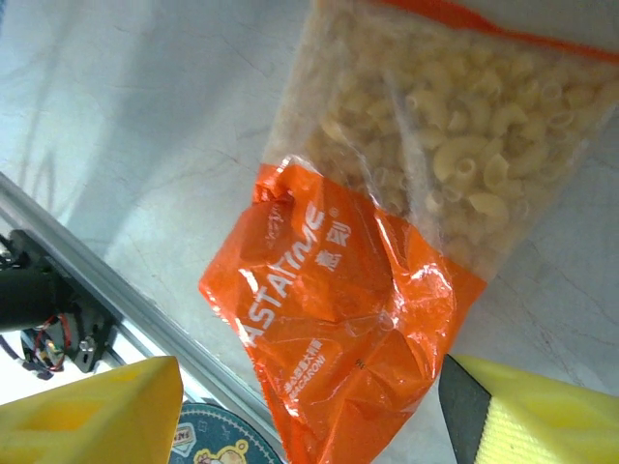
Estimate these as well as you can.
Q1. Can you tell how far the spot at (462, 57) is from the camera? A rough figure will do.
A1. 17 cm

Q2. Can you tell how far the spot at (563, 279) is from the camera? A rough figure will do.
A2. 19 cm

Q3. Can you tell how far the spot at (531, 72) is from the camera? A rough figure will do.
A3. 17 cm

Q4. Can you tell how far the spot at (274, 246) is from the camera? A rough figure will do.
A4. 23 cm

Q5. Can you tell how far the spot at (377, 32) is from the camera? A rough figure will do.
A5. 20 cm

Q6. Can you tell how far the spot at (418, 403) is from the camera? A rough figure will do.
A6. 19 cm

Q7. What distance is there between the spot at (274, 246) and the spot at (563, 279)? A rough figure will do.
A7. 16 cm

